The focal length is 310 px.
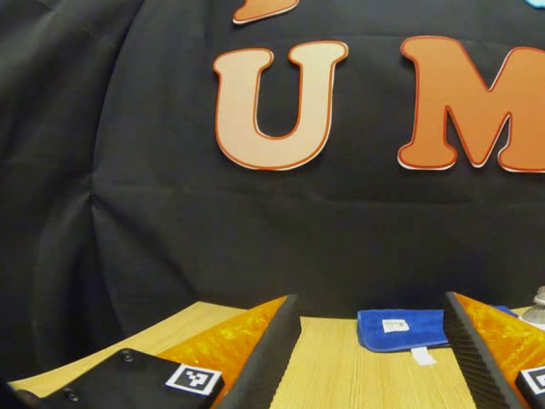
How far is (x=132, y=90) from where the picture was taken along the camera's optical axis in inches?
27.75

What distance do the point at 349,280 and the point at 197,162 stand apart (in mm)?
469

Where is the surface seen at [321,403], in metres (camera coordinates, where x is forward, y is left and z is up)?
(0.371, -0.041, -0.340)

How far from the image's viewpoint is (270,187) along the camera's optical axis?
0.69 meters

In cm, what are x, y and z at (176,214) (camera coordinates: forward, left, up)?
(75.3, 24.5, -3.3)

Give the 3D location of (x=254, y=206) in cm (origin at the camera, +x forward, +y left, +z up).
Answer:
(70.5, 4.3, -0.7)

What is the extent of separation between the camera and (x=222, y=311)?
0.75 meters

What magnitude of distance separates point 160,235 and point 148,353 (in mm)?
345

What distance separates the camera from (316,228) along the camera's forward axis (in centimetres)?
67.0

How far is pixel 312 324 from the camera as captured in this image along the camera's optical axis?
2.243ft

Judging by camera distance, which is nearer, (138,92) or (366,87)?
(366,87)

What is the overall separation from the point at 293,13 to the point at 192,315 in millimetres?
876

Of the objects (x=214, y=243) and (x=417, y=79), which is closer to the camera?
(x=417, y=79)

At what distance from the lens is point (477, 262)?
0.56 meters

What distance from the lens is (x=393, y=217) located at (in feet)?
2.00

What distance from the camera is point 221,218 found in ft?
2.39

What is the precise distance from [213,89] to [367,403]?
786mm

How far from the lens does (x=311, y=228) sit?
67.4 cm

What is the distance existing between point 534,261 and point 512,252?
72mm

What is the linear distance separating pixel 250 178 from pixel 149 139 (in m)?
0.29
